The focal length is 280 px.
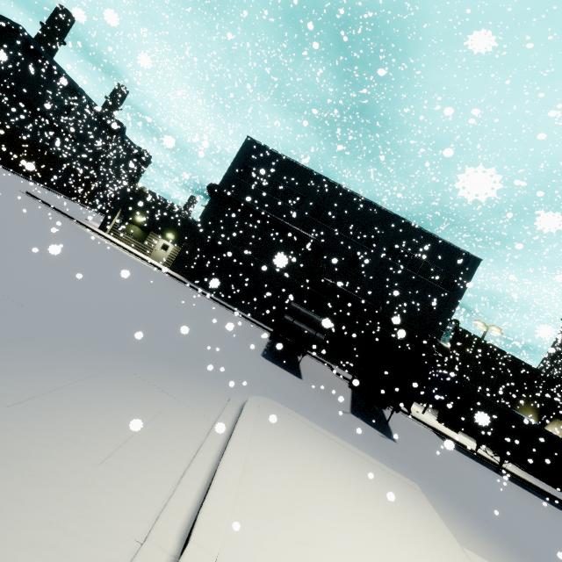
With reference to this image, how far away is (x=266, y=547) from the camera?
333 cm

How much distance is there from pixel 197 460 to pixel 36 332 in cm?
410

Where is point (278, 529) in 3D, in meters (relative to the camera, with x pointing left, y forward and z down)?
(0.03, 3.70, 3.28)

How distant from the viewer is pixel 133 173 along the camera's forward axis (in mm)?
62531

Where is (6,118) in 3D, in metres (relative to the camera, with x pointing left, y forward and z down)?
(35.95, 36.81, -21.22)

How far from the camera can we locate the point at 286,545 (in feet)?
11.5

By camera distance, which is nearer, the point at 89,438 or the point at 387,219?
the point at 89,438

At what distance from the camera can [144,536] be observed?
9.83 ft

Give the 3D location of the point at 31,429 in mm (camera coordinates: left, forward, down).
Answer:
(3079, 3463, 1834)

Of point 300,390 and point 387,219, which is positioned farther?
point 387,219

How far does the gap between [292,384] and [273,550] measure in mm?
8949

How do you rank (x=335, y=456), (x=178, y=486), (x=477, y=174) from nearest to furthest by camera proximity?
1. (x=477, y=174)
2. (x=178, y=486)
3. (x=335, y=456)

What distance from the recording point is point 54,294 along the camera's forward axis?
304 inches

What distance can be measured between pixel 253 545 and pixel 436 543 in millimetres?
4564

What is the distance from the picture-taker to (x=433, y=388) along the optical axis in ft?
114

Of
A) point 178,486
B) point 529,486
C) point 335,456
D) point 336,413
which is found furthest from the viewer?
point 529,486

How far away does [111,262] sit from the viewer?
1609cm

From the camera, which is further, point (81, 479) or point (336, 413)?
point (336, 413)

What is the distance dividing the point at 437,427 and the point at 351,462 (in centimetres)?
1966

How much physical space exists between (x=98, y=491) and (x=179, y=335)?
7124 millimetres

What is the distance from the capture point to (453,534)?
270 inches

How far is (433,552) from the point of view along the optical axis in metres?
5.12

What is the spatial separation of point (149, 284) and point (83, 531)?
14588 mm
